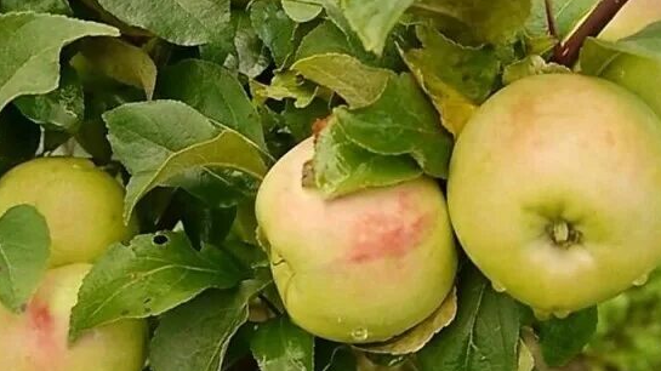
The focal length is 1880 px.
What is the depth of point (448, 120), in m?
0.629
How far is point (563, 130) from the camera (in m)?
0.593
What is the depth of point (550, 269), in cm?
60.0
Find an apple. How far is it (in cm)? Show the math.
Location: (567, 192)
Edge pixels: (495, 95), (633, 281)
Apparent size = √((633 − 495)² + (281 − 95)²) = 232 px
Physical size ≈ 7.4 cm
Distance from the camera = focal length × physical size / apparent size = 1880 × 7.4 / 232 = 60.0 cm
